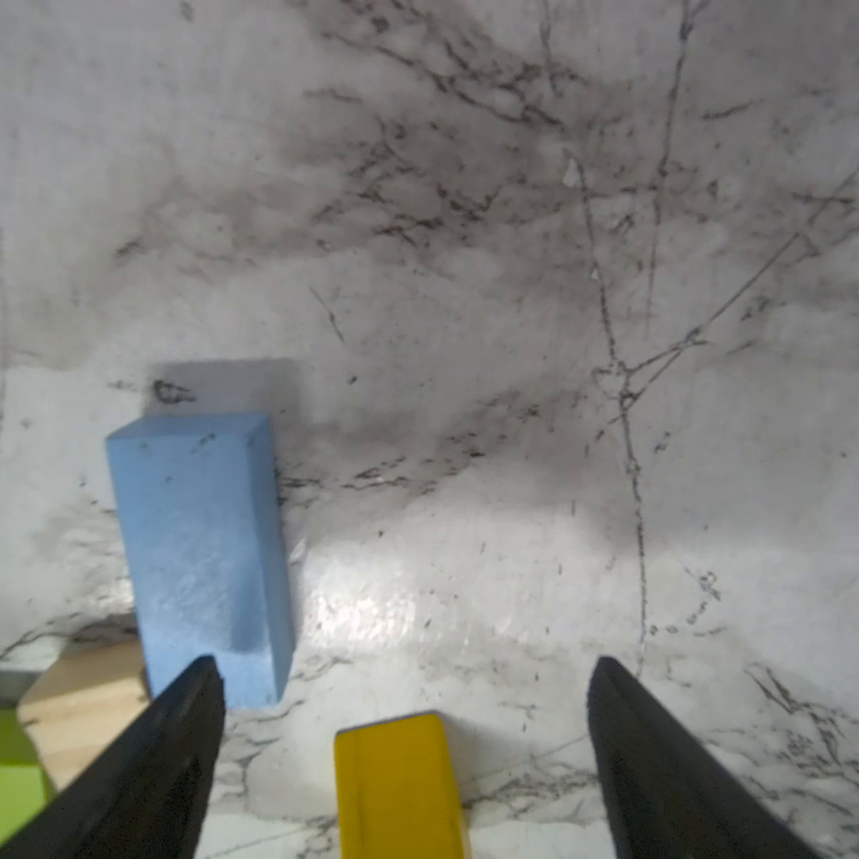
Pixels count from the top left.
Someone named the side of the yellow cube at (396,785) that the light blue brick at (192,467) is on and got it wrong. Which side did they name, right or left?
right
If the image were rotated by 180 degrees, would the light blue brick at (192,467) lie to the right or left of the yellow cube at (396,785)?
right
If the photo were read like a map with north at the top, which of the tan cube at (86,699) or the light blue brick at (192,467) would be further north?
the light blue brick
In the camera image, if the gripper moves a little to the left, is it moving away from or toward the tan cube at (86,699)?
toward
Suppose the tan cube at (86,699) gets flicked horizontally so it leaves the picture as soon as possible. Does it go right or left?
left
